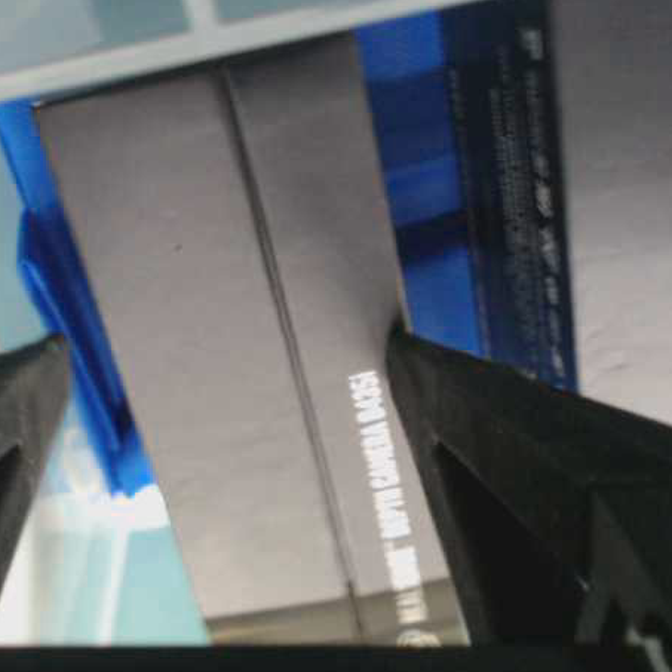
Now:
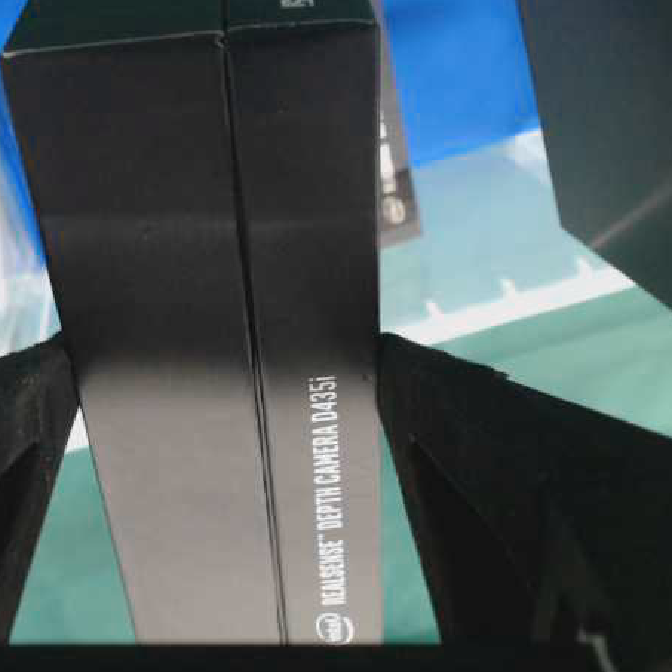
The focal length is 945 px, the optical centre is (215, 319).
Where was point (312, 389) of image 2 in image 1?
moved
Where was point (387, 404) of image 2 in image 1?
on the gripper
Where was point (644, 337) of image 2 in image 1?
out of view
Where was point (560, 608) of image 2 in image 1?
on the gripper
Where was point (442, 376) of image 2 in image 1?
on the gripper
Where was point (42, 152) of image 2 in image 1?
moved
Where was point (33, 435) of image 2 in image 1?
on the gripper
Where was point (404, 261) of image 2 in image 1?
out of view
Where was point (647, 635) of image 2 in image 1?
on the gripper
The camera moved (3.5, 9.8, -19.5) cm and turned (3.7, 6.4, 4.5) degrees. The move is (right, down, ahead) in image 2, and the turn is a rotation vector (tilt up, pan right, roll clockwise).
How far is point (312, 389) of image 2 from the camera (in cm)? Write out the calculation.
Match in image 1: it moved, so can't triangulate
Estimated depth: about 16.1 cm
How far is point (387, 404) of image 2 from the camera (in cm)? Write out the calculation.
Match in image 1: it moves with the camera, so can't triangulate
Estimated depth: about 15.5 cm
